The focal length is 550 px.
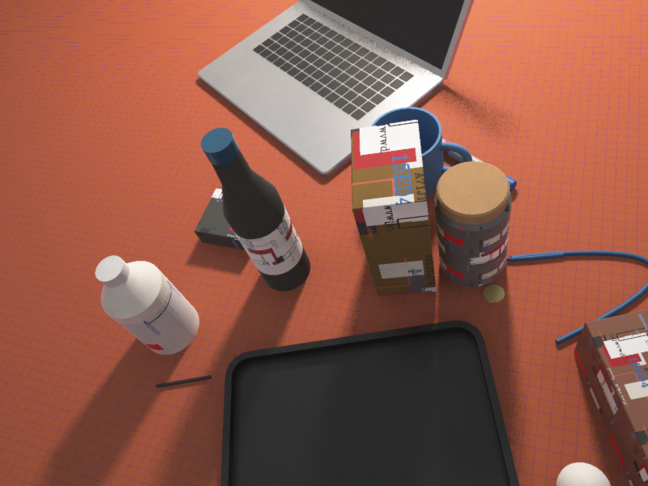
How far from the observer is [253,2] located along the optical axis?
1015mm

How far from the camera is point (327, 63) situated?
2.807 ft

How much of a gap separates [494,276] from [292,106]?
40.0cm

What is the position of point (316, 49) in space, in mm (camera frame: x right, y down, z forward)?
(-12, -309, 881)

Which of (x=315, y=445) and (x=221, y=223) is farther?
(x=221, y=223)

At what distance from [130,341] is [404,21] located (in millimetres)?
582

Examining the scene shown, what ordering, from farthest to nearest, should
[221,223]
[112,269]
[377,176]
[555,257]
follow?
[221,223] > [555,257] > [112,269] > [377,176]

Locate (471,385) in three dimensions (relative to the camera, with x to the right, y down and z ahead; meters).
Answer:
(0.148, 0.143, 0.553)

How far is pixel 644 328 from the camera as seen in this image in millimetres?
481

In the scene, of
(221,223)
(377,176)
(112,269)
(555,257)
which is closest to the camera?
(377,176)

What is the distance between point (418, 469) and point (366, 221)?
239 mm

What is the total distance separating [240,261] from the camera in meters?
0.703

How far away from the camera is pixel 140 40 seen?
3.372 feet

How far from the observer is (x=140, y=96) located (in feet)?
3.068

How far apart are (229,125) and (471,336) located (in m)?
0.488

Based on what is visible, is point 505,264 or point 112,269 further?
point 505,264

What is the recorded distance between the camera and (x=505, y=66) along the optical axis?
2.586ft

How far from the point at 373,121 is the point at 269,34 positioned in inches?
11.46

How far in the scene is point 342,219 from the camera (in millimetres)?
704

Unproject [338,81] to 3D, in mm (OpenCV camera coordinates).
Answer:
(21, -242, 830)

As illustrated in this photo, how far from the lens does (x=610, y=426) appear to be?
0.495 meters

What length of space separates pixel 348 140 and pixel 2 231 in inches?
21.06

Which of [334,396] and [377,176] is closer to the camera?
[377,176]
